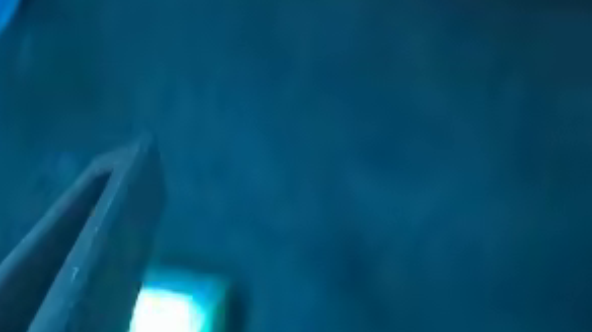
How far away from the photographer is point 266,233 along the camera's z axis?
209 mm

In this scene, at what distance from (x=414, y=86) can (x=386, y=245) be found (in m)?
0.050

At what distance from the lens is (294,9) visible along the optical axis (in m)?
0.196

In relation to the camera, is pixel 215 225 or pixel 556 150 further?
pixel 215 225

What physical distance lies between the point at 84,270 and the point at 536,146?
142 millimetres

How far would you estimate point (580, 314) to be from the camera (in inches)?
7.73

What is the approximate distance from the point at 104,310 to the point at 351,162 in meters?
0.114

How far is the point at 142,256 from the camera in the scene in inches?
4.53

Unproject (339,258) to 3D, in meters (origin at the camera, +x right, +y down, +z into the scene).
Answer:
(0.014, 0.029, 0.207)

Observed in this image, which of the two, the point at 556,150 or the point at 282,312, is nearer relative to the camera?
the point at 556,150

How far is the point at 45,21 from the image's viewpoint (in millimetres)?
209

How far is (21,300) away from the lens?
3.49 inches

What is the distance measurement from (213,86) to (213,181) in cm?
2.9

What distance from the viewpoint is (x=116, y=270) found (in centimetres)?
10.3

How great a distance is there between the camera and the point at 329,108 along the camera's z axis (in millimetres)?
199

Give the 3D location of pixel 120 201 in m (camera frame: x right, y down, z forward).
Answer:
(-0.027, 0.006, 0.105)

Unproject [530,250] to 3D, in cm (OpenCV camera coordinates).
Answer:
(7.2, 2.6, 19.6)

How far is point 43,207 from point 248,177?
0.070 m

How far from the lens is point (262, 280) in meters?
0.212

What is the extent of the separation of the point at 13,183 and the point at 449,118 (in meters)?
0.141
